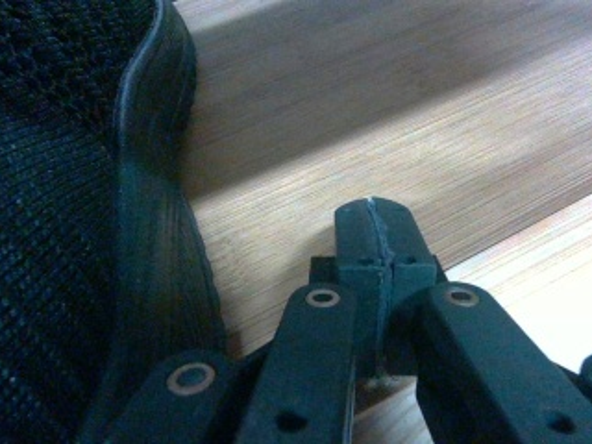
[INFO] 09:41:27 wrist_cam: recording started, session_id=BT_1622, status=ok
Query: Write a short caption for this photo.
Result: Gripper beside dark mesh fabric on wood
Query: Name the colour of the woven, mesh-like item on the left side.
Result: It is a very dark colour, close to black.
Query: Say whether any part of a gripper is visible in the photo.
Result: Yes, it is.
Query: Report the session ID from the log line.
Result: BT_1622
Query: Is the point at [343, 221] at a shallower depth than the spot seen at [456, 119]? (yes/no)
Result: Yes.
Query: How far is the point at [546, 41] from me, looking through this camera?
Result: Around 15 cm.
Query: How far do you reckon the spot seen at [456, 119] is from the point at [187, 56]?
Result: Around 11 cm.
Query: I'm trying to tell which is farther from the camera, the point at [243, 265] or the point at [430, 295].
Result: The point at [243, 265].
